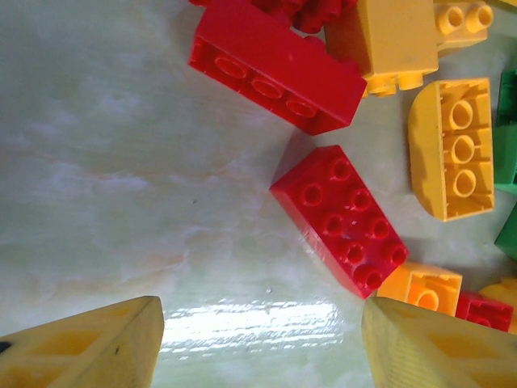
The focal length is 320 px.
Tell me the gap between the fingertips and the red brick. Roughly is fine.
The straight-line distance between the gripper tips and the red brick is 5 centimetres.
